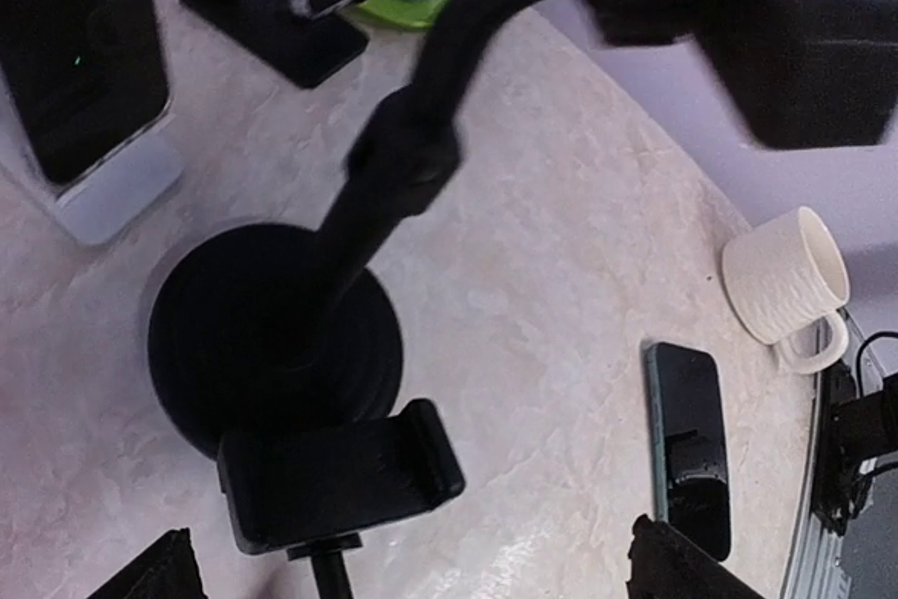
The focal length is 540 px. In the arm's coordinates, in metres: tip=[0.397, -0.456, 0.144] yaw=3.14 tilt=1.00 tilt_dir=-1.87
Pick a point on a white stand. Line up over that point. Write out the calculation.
White stand: pixel (95, 207)
Going straight down, the gripper lands at: (313, 557)
Gap right in the image: about -0.101 m
Gap up in the image: about 0.137 m
Image right, in the arm's axes = (cos(yaw), sin(yaw)) = (cos(3.14), sin(3.14)) = (-1.000, 0.002)
Image up, in the arm's axes = (-sin(yaw), cos(yaw)) = (-0.002, -1.000)
Move = gap right * image right + gap up * image up = -0.101 * (-1.000, 0.002) + 0.137 * (-0.002, -1.000) = (0.101, -0.137) m
New position = tip + move = (0.397, -0.456) + (0.101, -0.137) = (0.498, -0.593) m
Length of the move = sqrt(0.101^2 + (-0.137)^2) = 0.170 m
Lined up before the move (within 0.02 m)? 0.170 >= 0.02, so no
